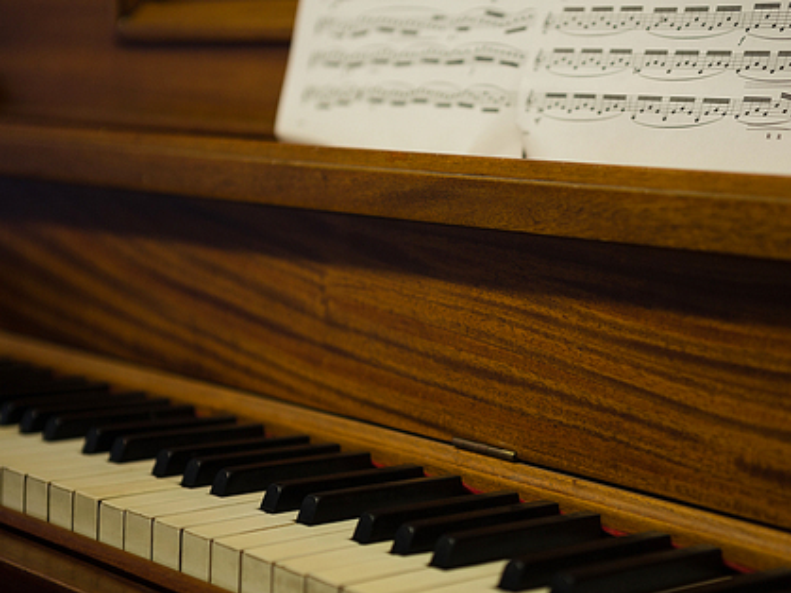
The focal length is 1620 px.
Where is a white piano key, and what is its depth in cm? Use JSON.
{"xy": [144, 505], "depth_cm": 87.3}
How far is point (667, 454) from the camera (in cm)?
84.6
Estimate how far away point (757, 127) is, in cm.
87.9
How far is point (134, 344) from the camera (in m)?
1.155
